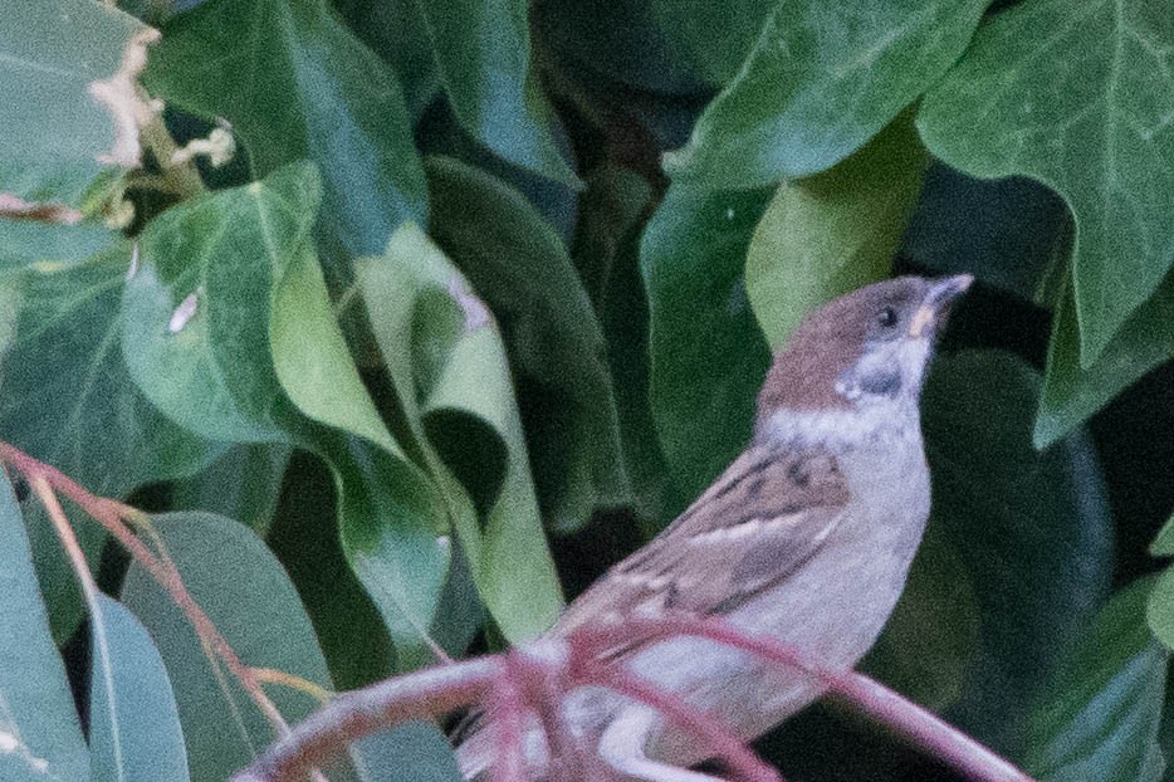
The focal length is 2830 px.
### Could you figure out which of the blurred leaf at (245, 731) and the bird is farther away? Reply in plain English.
The bird, I'd say.

